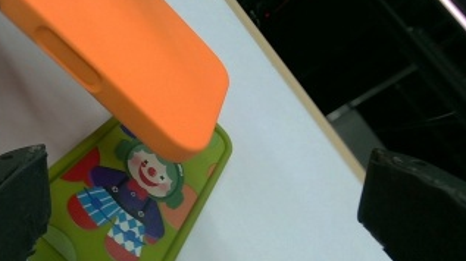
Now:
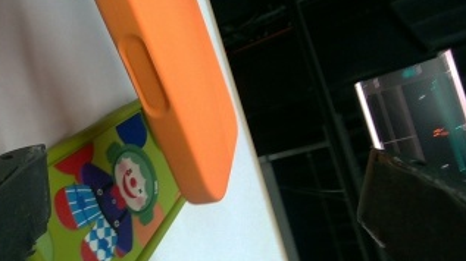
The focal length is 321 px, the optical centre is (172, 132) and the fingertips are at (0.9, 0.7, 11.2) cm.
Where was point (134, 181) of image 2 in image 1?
[152, 170]
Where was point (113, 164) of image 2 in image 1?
[125, 161]
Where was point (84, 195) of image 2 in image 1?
[98, 196]
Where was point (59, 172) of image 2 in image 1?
[66, 181]
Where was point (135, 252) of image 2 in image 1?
[170, 236]
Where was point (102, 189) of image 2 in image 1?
[117, 186]
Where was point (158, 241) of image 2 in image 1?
[194, 219]
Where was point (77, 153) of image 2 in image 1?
[82, 160]
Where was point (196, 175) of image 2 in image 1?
[158, 133]
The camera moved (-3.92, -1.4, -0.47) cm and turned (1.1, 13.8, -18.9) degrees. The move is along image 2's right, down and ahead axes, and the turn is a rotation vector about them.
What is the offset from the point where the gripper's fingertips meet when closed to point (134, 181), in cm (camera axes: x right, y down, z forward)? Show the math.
In image 1: (152, 170)
Lens distortion: small
Without the rotation = (152, 170) rotated by (-1.1, -13.8, 18.9) degrees = (60, 156)
Parallax in x = 60 - 134 = -74 px
Pixels from centre = 60 - 172 = -112 px
Depth = (focal length * move right - pixels from centre * move ahead) / parallax = (321 * (-3.92) - (-112) * (-0.47)) / (-74) = (-1258.32 - 52.64) / (-74) = -1310.96 / (-74) = 17.7 cm
Right of the camera = (x - centre x) * depth / focal length = (134 - 172) * 17.7 / 321 = -2.1 cm
Down from the camera = (y - centre y) * depth / focal length = (181 - 132) * 17.7 / 321 = 2.7 cm
From the fingertips = (right, down, depth) - fingertips = (-2.1, 2.7, 17.7) - (0.9, 0.7, 11.2) = (-3.0, 2.0, 6.5) cm
Between the fingers? no
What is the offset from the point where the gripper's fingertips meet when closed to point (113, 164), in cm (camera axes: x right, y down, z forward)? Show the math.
In image 1: (125, 161)
Lens distortion: small
Without the rotation = (125, 161) rotated by (-1.1, -13.8, 18.9) degrees = (34, 138)
Parallax in x = 34 - 113 = -79 px
Pixels from centre = 34 - 172 = -138 px
Depth = (focal length * move right - pixels from centre * move ahead) / parallax = (321 * (-3.92) - (-138) * (-0.47)) / (-79) = (-1258.32 - 64.86) / (-79) = -1323.18 / (-79) = 16.7 cm
Right of the camera = (x - centre x) * depth / focal length = (113 - 172) * 16.7 / 321 = -3.1 cm
Down from the camera = (y - centre y) * depth / focal length = (164 - 132) * 16.7 / 321 = 1.7 cm
From the fingertips = (right, down, depth) - fingertips = (-3.1, 1.7, 16.7) - (0.9, 0.7, 11.2) = (-4.0, 1.0, 5.5) cm
Between the fingers? no
